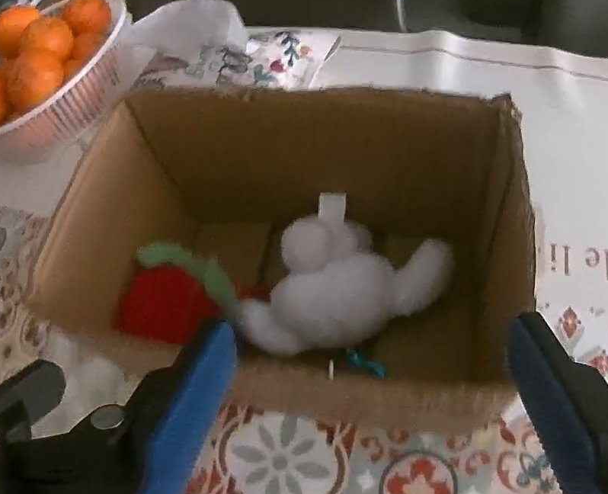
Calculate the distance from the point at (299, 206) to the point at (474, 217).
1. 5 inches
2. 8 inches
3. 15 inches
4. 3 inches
1.
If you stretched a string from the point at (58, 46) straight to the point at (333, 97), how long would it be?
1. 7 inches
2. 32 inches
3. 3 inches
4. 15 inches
4.
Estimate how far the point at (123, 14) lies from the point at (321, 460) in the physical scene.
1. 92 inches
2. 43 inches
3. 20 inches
3.
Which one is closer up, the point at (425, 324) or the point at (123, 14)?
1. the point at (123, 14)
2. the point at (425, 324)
2.
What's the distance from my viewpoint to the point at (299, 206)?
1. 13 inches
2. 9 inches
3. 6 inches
1.
